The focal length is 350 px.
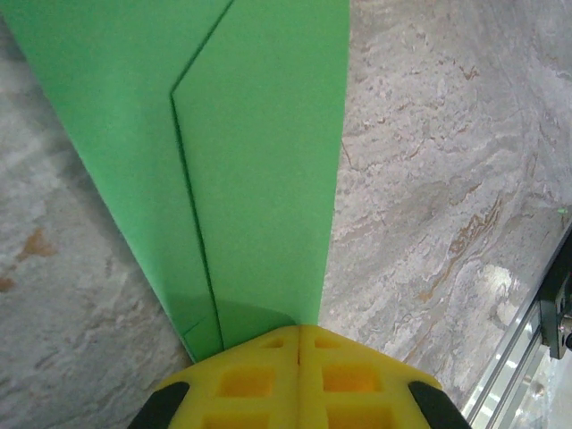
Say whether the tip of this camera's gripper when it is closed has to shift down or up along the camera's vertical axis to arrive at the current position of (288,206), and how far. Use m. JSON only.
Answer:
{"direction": "up", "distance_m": 0.037}

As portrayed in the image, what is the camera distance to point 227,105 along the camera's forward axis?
0.070m

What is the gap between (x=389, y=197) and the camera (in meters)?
0.114

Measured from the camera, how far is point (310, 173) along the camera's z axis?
0.086m

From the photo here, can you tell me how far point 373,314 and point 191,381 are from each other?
2.74 inches

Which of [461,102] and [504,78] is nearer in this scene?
[461,102]

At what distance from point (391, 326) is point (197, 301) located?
7.9cm

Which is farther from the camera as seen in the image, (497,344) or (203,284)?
(497,344)

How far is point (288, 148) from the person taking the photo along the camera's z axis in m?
0.081

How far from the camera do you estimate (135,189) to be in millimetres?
62

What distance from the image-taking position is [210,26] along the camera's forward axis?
6.7 cm

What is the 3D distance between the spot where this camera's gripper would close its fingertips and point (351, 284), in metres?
0.027

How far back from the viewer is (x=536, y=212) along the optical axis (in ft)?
0.685

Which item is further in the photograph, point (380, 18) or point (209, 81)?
point (380, 18)

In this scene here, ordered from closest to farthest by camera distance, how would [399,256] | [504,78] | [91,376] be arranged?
[91,376], [399,256], [504,78]

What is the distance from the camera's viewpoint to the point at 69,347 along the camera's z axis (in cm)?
6.1

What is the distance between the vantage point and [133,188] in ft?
0.204

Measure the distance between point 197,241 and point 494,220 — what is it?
6.10 inches

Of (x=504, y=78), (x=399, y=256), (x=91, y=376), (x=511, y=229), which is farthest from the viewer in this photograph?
(x=511, y=229)

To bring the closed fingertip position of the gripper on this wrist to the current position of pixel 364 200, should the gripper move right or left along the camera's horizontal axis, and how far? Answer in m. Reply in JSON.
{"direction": "right", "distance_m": 0.021}

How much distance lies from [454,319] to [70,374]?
0.485ft

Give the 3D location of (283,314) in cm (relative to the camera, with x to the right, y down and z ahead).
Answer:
(-0.2, 2.5, 8.7)

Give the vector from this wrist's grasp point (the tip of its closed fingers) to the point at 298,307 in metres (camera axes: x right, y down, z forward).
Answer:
(0.001, -0.011, -0.003)

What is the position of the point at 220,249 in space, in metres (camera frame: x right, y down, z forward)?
(-0.015, 0.007, 0.074)

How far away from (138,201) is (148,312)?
23mm

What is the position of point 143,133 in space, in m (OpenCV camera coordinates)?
(-0.026, -0.014, 0.062)

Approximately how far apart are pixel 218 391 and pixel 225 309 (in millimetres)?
18
